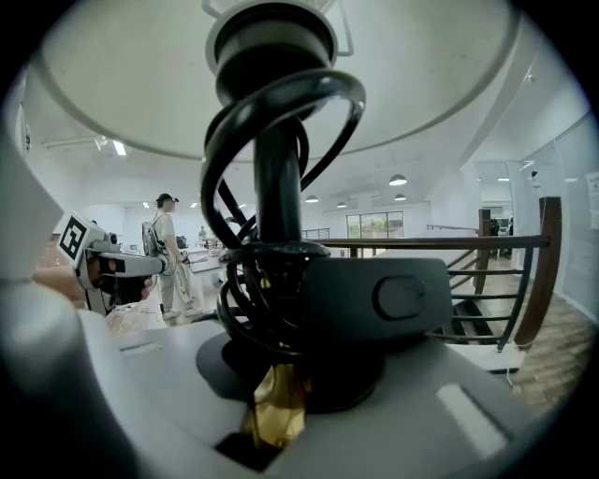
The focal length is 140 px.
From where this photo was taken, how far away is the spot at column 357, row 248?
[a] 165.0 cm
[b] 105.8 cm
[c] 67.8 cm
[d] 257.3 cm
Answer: [b]
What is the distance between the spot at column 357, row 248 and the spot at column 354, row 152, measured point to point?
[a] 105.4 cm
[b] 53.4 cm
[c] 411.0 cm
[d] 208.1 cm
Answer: [c]
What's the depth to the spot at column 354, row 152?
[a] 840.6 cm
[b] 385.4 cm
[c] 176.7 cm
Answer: [b]
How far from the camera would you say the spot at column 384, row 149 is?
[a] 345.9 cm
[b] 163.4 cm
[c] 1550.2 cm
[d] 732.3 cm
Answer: [a]
